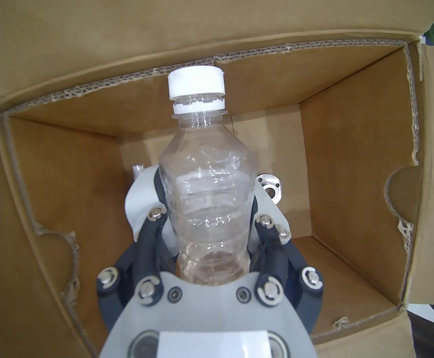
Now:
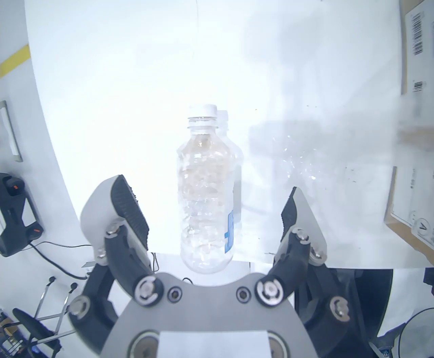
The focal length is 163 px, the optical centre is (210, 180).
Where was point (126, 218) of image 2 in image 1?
moved
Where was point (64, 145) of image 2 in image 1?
out of view
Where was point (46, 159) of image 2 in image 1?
out of view
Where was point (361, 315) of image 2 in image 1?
hidden
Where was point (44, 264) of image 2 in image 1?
out of view
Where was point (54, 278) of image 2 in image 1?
out of view
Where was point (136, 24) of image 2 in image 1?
out of view
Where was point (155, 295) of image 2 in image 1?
on the gripper
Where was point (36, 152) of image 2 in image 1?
out of view
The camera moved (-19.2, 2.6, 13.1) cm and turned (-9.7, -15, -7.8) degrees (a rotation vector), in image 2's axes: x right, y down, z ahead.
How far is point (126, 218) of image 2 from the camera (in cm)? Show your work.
In image 1: it moved, so can't triangulate
Depth ≈ 9.1 cm
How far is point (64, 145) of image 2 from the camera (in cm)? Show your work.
In image 1: out of view, so can't triangulate
Depth ≈ 25.6 cm
